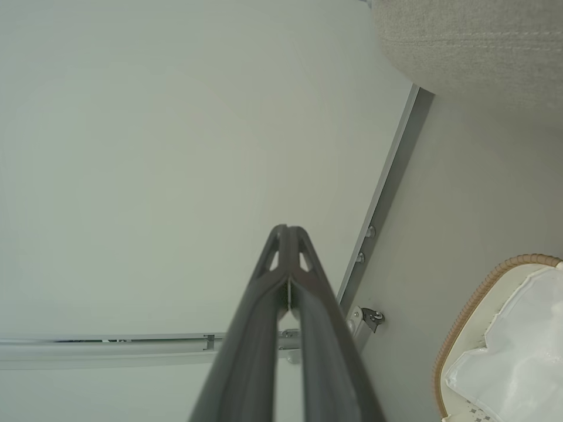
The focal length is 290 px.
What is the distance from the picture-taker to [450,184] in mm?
544

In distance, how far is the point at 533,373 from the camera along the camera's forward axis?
336mm

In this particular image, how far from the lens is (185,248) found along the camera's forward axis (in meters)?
0.725

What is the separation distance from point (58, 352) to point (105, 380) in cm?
16.1

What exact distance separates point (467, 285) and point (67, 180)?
31.47 inches

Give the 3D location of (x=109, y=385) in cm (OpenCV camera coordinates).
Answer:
(-46.0, 46.8, 72.5)

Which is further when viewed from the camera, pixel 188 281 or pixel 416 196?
pixel 188 281

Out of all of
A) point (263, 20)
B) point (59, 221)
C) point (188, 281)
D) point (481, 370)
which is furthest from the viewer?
point (188, 281)

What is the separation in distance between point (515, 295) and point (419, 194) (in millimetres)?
335

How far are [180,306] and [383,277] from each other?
22.24 inches

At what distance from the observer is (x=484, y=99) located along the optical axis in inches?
9.49

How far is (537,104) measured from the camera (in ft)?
0.613

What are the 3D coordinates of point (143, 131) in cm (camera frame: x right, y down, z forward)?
(-27.4, -15.8, 58.5)

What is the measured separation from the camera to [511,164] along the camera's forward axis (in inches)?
16.71

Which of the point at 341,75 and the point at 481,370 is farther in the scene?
the point at 341,75

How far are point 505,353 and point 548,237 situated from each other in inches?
6.29

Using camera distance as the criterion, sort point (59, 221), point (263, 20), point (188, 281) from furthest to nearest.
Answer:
point (188, 281), point (59, 221), point (263, 20)

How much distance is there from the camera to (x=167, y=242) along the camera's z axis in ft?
2.324

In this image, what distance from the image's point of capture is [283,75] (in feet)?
1.878

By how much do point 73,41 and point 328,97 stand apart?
466 millimetres

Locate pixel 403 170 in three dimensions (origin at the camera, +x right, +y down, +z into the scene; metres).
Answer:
(0.287, -0.094, 0.690)

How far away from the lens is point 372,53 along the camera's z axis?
57.3 cm

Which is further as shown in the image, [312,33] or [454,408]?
[312,33]
